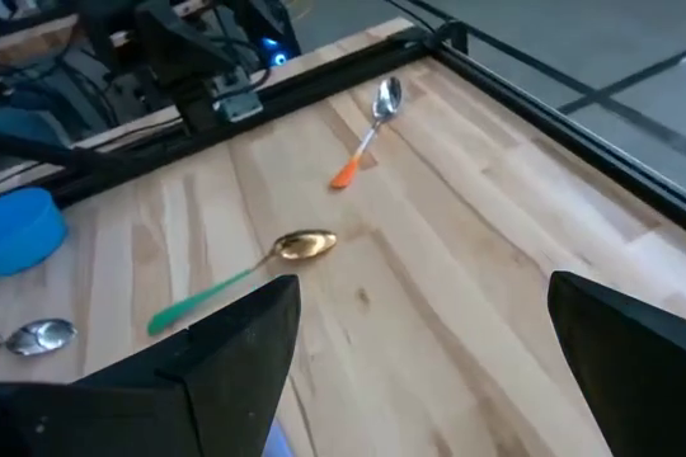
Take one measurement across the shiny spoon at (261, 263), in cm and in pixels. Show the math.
Actual span ~ 19.1 cm
Opposite edges: (154, 316), (329, 231)
Apparent span = sqrt((329 - 154)**2 + (316 - 231)**2) = 195 px
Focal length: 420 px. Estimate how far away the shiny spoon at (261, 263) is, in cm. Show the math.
Distance = focal length * actual span / apparent span = 420 * 19.1 / 195 = 41.1 cm
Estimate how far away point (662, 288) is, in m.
0.33
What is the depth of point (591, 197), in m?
0.41
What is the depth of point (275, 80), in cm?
69.8
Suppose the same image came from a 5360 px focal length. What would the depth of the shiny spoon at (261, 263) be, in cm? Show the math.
Distance = focal length * actual span / apparent span = 5360 * 19.1 / 195 = 525.0 cm
